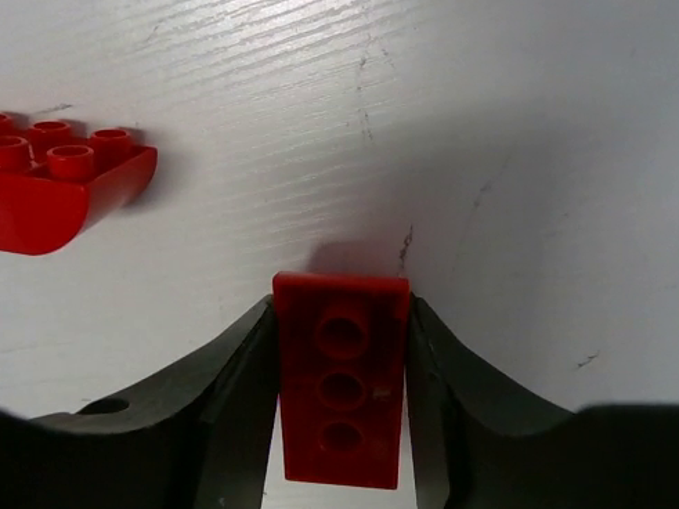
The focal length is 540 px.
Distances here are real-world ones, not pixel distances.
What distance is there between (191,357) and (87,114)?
0.080 m

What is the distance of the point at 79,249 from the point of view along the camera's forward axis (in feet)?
0.533

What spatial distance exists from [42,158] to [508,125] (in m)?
0.111

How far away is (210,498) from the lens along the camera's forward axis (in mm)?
77

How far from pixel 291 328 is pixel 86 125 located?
0.252ft

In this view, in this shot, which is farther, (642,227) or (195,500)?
(642,227)

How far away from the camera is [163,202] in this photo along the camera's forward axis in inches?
5.93

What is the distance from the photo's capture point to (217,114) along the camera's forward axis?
13.7cm

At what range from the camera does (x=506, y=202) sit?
134 mm

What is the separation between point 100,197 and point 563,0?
11.0 centimetres

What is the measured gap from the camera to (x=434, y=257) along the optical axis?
0.144 m

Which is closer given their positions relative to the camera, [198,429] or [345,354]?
[198,429]

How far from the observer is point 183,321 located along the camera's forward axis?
167 mm

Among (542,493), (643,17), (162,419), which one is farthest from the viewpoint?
(643,17)

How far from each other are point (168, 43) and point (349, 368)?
0.090m

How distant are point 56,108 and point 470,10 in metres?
0.108

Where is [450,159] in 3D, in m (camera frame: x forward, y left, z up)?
(0.132, -0.027, 0.023)

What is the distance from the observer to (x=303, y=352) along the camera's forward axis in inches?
5.20

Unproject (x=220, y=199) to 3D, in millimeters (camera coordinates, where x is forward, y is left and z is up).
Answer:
(147, 32, 15)

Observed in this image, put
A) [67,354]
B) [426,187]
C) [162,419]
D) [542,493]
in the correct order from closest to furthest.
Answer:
[542,493], [162,419], [426,187], [67,354]

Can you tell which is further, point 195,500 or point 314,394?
point 314,394

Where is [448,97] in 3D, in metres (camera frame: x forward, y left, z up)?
(0.125, -0.026, 0.037)

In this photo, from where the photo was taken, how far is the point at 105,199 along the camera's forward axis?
0.125m
